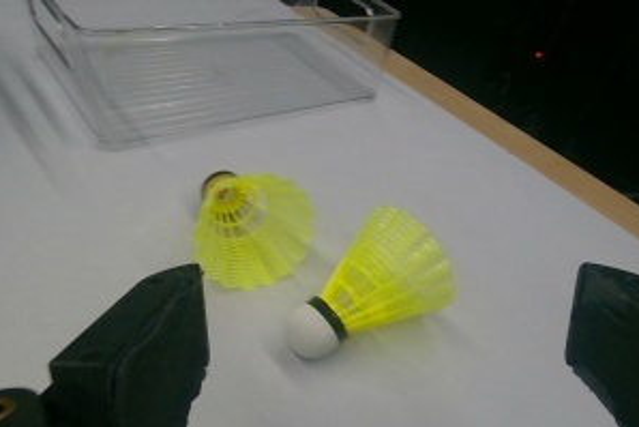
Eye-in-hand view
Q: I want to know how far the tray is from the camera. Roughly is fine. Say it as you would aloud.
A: thirty-five centimetres
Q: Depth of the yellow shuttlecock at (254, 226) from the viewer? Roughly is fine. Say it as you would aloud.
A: twenty-seven centimetres
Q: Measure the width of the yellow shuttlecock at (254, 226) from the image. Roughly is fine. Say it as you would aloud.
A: six centimetres
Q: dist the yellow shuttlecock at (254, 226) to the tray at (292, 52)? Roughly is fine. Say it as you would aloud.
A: sixteen centimetres
